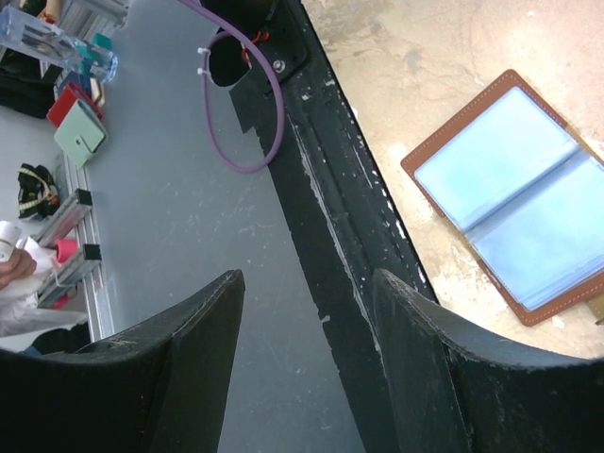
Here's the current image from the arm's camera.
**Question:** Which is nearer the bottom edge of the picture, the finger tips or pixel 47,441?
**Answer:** pixel 47,441

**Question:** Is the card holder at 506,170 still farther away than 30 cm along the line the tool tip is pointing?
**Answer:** nope

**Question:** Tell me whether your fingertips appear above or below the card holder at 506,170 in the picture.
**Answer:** below

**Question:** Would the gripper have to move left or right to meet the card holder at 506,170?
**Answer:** right

